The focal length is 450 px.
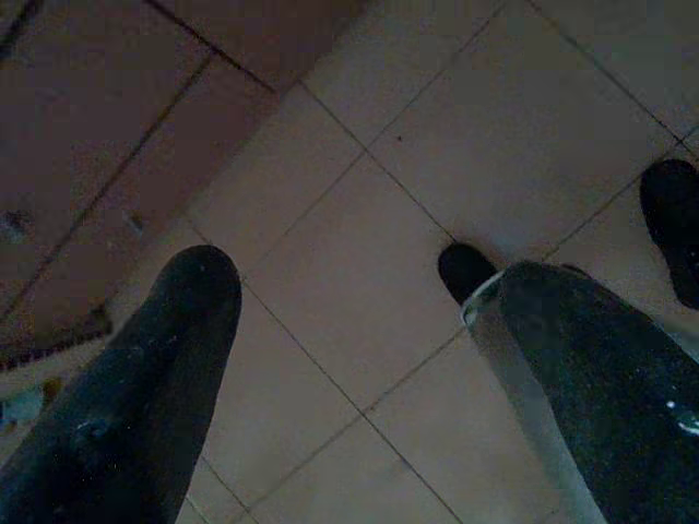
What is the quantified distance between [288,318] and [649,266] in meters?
0.513

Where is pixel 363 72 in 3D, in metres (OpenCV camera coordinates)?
(0.014, -0.264, 0.621)

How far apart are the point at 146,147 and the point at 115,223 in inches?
5.15

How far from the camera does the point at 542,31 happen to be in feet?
1.857

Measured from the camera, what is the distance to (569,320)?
75 millimetres

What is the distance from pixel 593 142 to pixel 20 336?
2.692ft

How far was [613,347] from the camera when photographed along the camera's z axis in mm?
66

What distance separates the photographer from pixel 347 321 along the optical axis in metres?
0.686

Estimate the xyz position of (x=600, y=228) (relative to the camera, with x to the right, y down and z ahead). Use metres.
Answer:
(0.329, -0.043, 0.590)

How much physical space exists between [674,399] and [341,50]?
2.137 feet

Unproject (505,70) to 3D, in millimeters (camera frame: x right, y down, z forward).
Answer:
(199, -251, 582)

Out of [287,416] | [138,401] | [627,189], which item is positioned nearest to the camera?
[138,401]

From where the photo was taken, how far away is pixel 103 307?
765 millimetres

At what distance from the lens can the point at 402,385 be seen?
2.267ft

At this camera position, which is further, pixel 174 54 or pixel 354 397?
pixel 354 397

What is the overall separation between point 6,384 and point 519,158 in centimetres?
78.5

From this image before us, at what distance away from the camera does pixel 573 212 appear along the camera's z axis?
595 mm

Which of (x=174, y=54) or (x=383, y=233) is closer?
(x=174, y=54)

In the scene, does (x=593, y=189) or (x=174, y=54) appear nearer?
(x=174, y=54)

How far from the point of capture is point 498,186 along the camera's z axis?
2.005 ft

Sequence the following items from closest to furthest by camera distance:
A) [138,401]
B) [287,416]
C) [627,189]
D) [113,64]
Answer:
1. [138,401]
2. [113,64]
3. [627,189]
4. [287,416]

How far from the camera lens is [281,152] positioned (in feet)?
2.184

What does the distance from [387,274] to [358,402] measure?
0.681 feet
